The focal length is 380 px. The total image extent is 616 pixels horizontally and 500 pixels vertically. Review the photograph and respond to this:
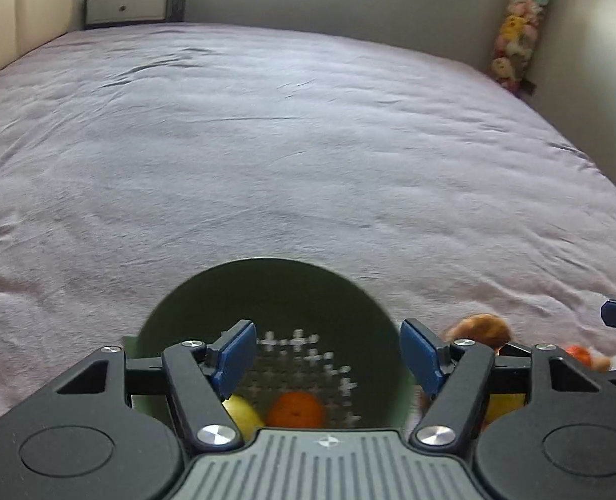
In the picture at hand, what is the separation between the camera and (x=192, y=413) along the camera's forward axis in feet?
0.235

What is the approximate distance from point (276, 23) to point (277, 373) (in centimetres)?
221.3

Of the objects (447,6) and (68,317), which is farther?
(447,6)

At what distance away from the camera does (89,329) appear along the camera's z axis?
32.1 centimetres

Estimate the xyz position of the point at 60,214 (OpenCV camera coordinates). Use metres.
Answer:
(-0.337, -0.046, 0.428)

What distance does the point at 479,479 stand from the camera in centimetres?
4.9

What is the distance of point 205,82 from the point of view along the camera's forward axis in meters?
0.829

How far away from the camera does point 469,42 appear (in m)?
2.092

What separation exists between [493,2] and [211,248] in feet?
8.552

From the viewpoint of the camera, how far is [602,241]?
57.0 centimetres

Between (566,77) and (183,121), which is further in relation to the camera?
(566,77)

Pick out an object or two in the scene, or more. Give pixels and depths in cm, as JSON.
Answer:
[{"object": "orange", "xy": [296, 408], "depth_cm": 27.0}]

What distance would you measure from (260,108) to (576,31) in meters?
2.175

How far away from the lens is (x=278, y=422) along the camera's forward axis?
0.263 m

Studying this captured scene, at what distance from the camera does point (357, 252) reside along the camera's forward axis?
0.456 metres

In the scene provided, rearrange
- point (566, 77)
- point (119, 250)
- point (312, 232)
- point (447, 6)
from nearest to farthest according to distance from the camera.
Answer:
1. point (119, 250)
2. point (312, 232)
3. point (566, 77)
4. point (447, 6)

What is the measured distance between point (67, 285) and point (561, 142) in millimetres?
1298

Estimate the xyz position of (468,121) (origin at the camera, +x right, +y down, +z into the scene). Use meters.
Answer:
(0.427, -0.343, 0.893)
